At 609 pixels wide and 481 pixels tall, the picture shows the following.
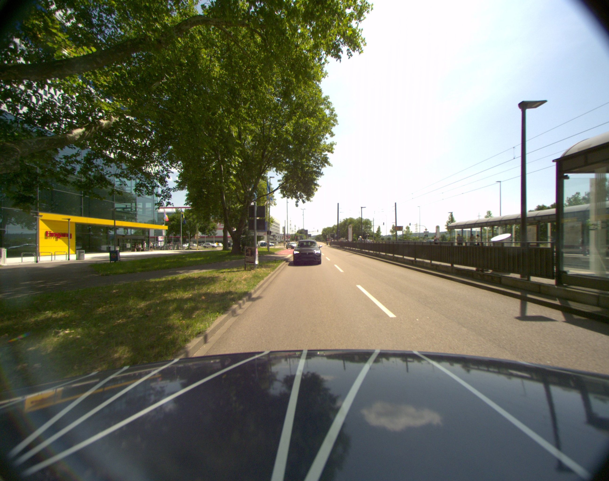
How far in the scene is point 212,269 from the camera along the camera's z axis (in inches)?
513

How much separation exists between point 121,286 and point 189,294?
428 centimetres

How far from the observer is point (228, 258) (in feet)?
60.0

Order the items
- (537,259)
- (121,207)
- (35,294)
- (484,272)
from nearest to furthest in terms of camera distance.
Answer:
(537,259), (484,272), (35,294), (121,207)

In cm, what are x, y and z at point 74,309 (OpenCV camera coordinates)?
(-524, 151, 484)

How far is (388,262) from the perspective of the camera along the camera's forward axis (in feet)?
44.1

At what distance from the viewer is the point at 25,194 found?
10.6 metres

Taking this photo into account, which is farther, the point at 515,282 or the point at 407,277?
the point at 407,277

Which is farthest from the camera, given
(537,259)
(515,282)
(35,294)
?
(35,294)

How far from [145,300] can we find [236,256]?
14.2 meters

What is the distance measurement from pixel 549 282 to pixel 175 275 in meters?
13.6

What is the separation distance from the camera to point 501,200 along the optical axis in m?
39.5

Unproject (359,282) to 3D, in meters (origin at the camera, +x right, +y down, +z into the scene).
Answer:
(2.08, 1.54, 8.28)

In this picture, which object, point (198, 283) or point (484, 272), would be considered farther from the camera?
point (198, 283)

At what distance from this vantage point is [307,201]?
21.5 m

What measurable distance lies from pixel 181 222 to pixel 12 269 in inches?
1524

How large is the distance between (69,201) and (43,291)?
44.3 m

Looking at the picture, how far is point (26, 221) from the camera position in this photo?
40.8m

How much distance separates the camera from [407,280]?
845cm

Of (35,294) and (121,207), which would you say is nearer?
(35,294)

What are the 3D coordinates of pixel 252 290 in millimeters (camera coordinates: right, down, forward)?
(-1707, 1526, 6921)

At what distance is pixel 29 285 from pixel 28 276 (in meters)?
4.31

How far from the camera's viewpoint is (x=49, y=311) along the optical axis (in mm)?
4579
